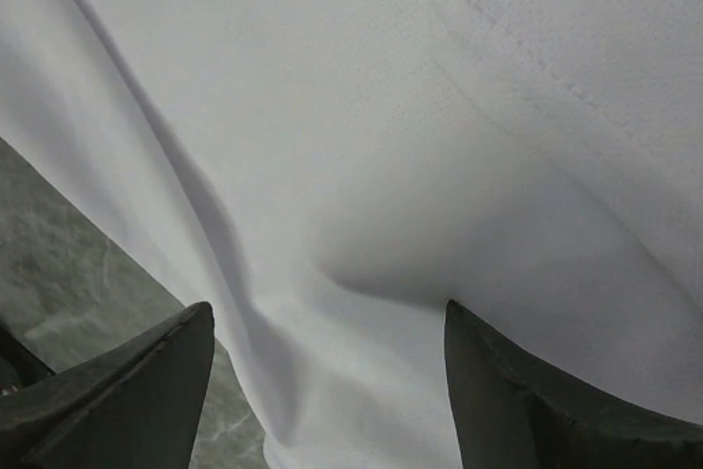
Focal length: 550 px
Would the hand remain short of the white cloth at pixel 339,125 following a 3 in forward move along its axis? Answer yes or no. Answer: no
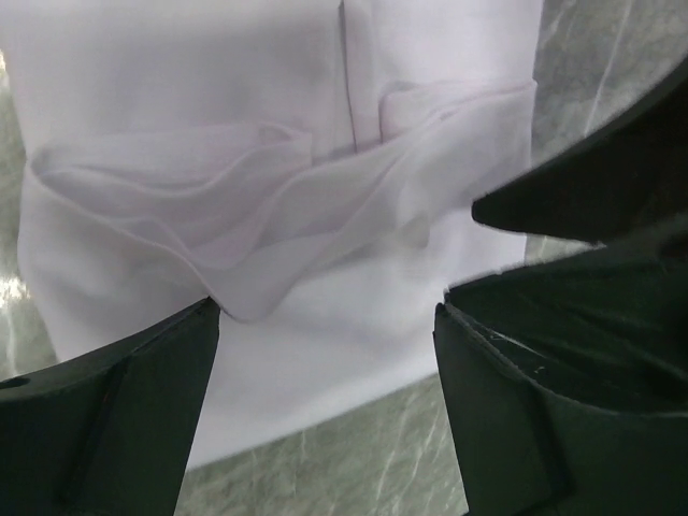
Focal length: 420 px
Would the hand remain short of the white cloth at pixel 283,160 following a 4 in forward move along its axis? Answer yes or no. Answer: no
